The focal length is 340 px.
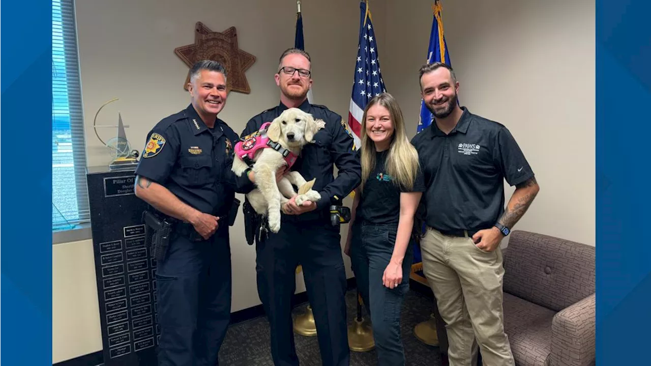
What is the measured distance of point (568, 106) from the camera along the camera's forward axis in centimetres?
251

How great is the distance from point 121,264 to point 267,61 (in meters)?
2.07

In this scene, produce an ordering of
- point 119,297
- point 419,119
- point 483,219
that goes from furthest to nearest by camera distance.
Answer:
point 419,119 > point 119,297 > point 483,219

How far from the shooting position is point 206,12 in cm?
287

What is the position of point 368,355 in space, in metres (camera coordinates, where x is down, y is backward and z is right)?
(1.34, -2.68, 0.34)

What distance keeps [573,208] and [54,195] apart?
12.6ft

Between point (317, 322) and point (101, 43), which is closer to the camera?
point (317, 322)

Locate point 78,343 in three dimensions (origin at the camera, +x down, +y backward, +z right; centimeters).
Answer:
(117, -252, -180)

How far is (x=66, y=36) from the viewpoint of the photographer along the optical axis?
8.16 feet

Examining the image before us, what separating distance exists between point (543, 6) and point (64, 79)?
141 inches

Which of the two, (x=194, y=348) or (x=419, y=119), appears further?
(x=419, y=119)

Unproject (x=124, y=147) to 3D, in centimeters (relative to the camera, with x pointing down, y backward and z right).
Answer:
(-26, -251, -146)

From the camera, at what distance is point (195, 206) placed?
202 cm

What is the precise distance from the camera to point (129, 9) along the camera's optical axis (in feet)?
8.49

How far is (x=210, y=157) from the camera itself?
2.06 m

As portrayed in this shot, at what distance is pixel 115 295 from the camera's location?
2.32 meters

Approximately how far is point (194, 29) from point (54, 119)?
1240 millimetres

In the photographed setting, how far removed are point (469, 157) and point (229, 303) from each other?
68.4 inches

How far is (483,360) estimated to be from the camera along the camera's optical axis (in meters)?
2.02

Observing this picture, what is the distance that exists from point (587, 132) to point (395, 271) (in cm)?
177

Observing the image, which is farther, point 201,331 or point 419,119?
point 419,119

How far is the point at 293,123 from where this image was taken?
1799 mm

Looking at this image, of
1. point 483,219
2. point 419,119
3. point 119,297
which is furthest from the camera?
point 419,119
